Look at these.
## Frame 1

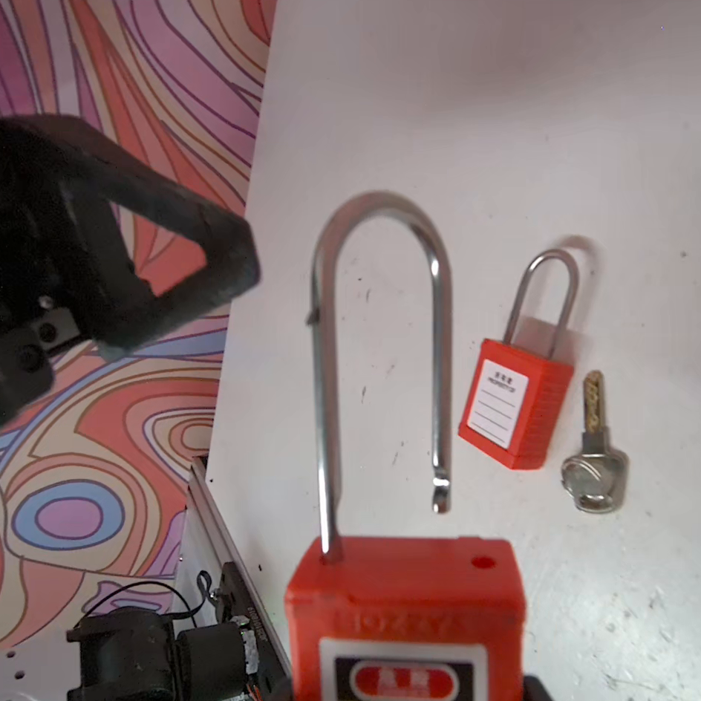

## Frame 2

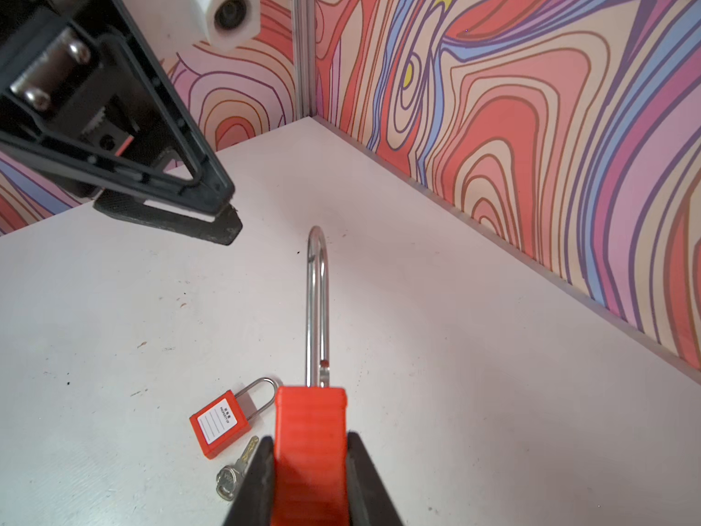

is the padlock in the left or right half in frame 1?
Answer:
Right.
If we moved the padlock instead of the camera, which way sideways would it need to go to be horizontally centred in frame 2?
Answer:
Right.
